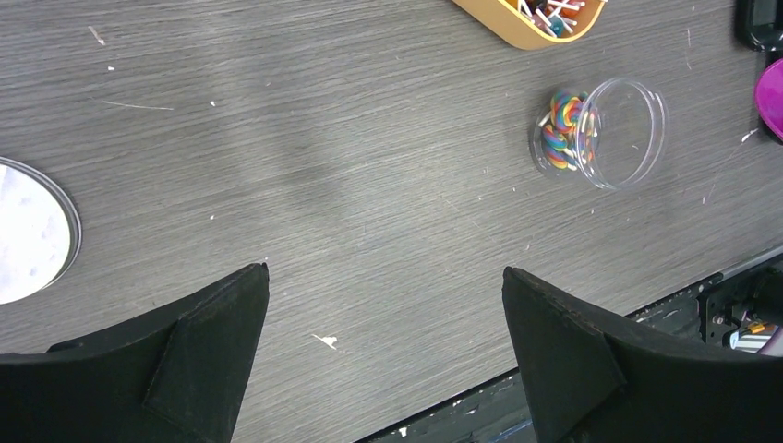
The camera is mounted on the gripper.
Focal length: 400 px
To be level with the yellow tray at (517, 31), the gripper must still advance 19.8 centimeters.
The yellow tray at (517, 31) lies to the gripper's right.
